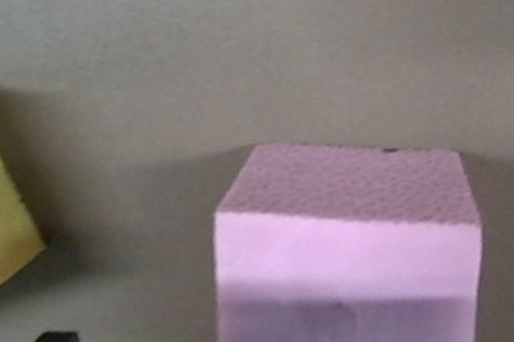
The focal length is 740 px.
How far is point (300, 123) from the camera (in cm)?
22.2
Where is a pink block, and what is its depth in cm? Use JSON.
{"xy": [346, 243], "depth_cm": 16.6}
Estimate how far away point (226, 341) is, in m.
0.172
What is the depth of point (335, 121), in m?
0.221
